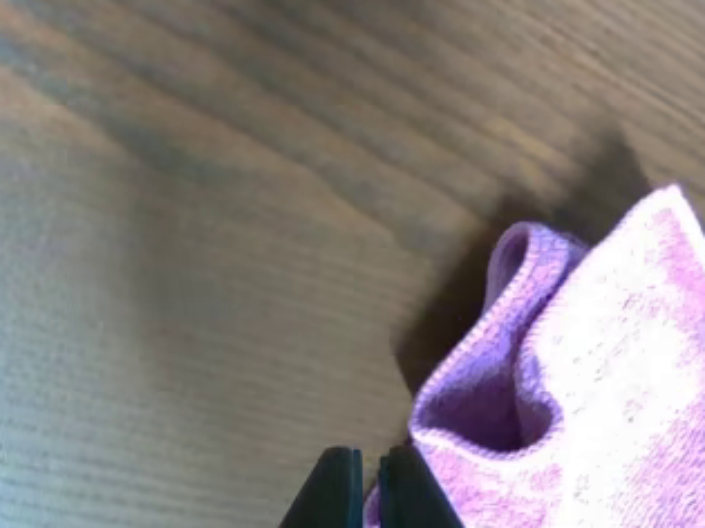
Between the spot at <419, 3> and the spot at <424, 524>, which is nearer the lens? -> Pretty sure it's the spot at <424, 524>.
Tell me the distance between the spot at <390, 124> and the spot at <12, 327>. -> Best guess: 12.7cm.
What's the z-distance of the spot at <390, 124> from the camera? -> Roughly 23.4cm.
